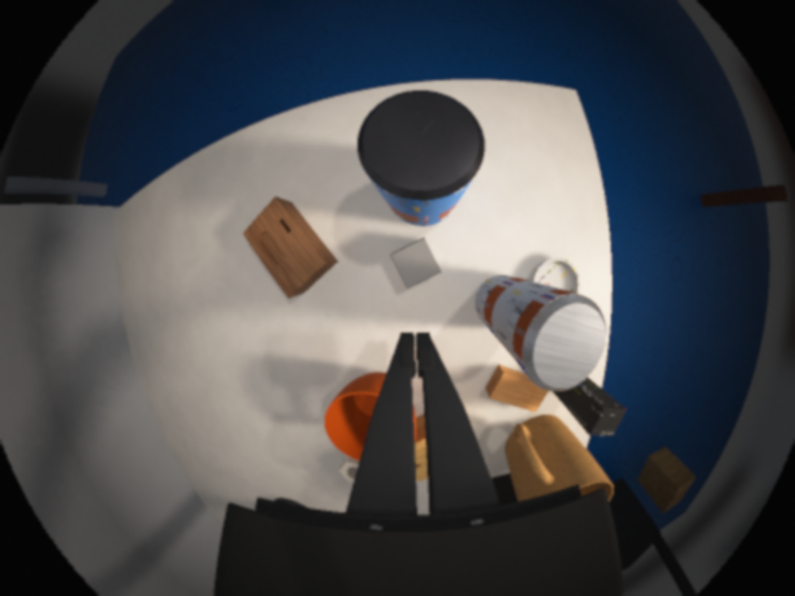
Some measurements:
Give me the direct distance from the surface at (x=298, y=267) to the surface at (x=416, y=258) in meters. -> 0.103
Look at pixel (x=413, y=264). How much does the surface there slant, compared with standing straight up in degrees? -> 90
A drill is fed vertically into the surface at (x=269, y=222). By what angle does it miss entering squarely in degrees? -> 1
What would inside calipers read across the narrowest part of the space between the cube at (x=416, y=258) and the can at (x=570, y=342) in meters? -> 0.041
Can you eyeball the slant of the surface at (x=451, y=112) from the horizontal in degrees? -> 1
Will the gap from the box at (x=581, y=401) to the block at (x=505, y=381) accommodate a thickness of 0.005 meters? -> Yes
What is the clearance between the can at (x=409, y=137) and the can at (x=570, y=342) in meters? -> 0.068
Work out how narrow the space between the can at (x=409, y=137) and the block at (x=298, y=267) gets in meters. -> 0.071
